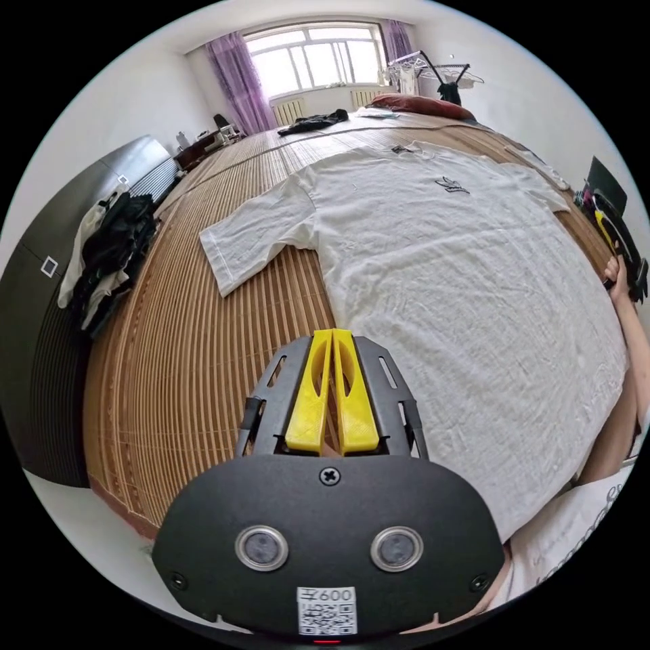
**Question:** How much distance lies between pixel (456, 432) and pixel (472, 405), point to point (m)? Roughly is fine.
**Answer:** 0.03

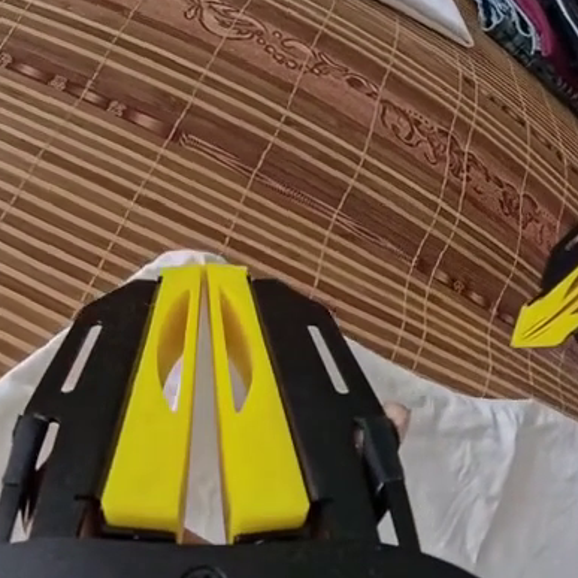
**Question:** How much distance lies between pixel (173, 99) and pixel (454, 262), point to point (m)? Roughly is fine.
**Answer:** 0.28

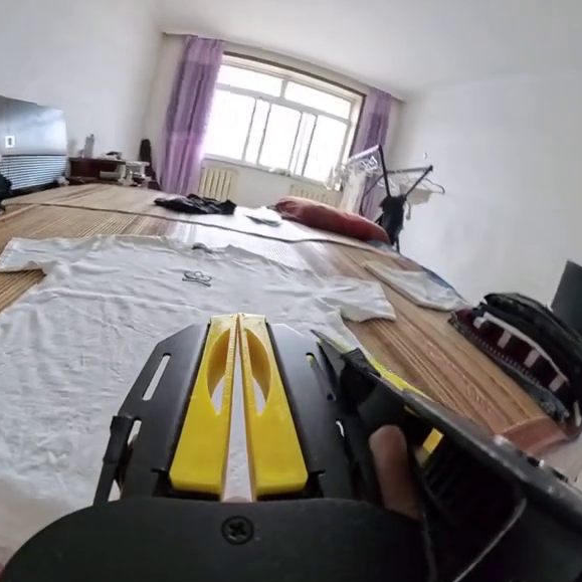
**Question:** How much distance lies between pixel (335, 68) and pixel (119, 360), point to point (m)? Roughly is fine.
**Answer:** 6.02

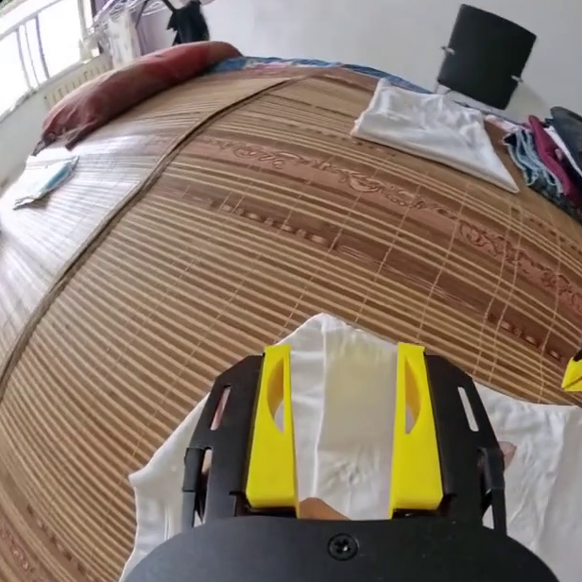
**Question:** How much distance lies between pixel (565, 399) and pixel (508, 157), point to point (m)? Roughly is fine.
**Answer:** 0.64

